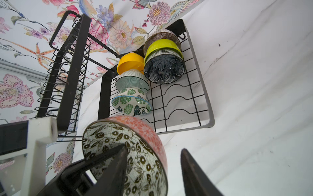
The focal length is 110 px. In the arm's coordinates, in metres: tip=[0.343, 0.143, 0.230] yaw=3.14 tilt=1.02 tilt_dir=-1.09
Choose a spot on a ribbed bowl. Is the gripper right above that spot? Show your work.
Ribbed bowl: pixel (160, 35)
Going straight down, the gripper lands at: (160, 154)
Error right in the image ≈ -0.046 m
Error up in the image ≈ 0.258 m
Image right, in the arm's axes = (cos(yaw), sin(yaw)) = (cos(3.14), sin(3.14)) = (-1.000, 0.002)
Image up, in the arm's axes = (-sin(yaw), cos(yaw)) = (-0.002, -1.000)
Move = error right × image right + error up × image up = -0.046 × (-1.000, 0.002) + 0.258 × (-0.002, -1.000) = (0.045, -0.258) m
Target = tip + move = (0.343, 0.143) + (0.045, -0.258) = (0.388, -0.115) m
Length of the move = √(0.045² + (-0.258)²) = 0.262 m
Lined up (within 0.02 m)? 0.262 ≥ 0.02, so no
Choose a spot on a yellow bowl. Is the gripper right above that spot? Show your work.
Yellow bowl: pixel (130, 62)
Going straight down, the gripper lands at: (160, 154)
Error right in the image ≈ -0.166 m
Error up in the image ≈ 0.234 m
Image right, in the arm's axes = (cos(yaw), sin(yaw)) = (cos(3.14), sin(3.14)) = (-1.000, 0.002)
Image up, in the arm's axes = (-sin(yaw), cos(yaw)) = (-0.002, -1.000)
Move = error right × image right + error up × image up = -0.166 × (-1.000, 0.002) + 0.234 × (-0.002, -1.000) = (0.166, -0.234) m
Target = tip + move = (0.343, 0.143) + (0.166, -0.234) = (0.509, -0.091) m
Length of the move = √(0.166² + (-0.234)²) = 0.287 m
Lined up (within 0.02 m)? 0.287 ≥ 0.02, so no
